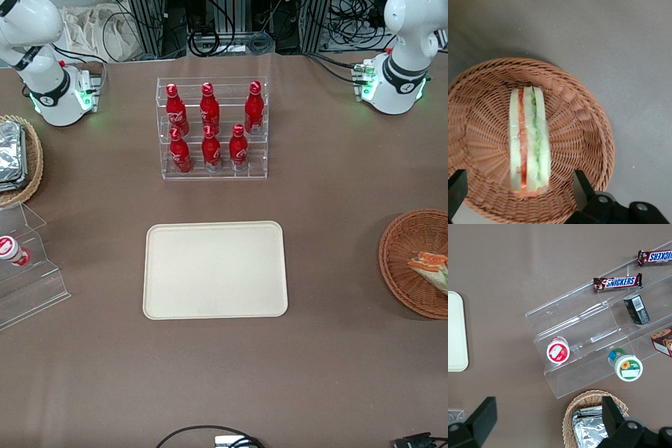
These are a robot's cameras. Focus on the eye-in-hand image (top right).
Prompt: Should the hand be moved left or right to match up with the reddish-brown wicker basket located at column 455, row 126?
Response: left

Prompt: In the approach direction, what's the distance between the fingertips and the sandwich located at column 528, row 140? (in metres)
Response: 0.07

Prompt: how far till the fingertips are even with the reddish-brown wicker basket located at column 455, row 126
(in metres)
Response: 0.16

